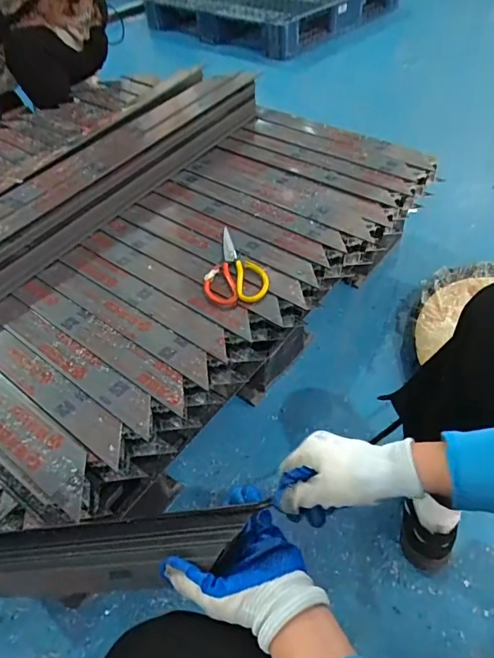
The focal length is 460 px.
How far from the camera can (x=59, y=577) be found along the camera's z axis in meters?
0.468

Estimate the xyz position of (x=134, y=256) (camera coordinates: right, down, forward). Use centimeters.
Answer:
(-22.0, -14.3, 90.4)

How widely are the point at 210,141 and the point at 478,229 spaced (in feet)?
2.512

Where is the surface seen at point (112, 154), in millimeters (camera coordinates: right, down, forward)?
(-297, -386, 1015)

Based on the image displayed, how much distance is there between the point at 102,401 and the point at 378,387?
22.82 inches

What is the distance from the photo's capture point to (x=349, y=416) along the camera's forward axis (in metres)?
0.951

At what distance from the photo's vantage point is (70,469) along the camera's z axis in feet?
2.027

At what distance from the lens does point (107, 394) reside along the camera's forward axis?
690 millimetres

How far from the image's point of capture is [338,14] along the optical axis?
214.6 centimetres

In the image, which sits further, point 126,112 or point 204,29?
point 204,29

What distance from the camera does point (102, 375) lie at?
0.715 metres

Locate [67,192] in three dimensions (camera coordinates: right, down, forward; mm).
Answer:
(-372, -282, 952)

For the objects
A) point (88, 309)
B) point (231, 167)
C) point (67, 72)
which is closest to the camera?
point (88, 309)

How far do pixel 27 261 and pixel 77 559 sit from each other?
59.0cm

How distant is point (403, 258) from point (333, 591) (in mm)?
900

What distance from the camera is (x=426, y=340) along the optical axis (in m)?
0.975

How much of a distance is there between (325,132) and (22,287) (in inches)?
32.11

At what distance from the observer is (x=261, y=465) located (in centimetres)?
90.0

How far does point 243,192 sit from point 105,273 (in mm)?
354

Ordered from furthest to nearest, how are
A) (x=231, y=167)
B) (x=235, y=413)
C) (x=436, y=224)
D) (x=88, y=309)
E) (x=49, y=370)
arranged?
(x=436, y=224)
(x=231, y=167)
(x=235, y=413)
(x=88, y=309)
(x=49, y=370)

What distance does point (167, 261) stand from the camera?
0.877 m

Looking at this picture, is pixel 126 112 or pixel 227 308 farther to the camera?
pixel 126 112

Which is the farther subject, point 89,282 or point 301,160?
point 301,160
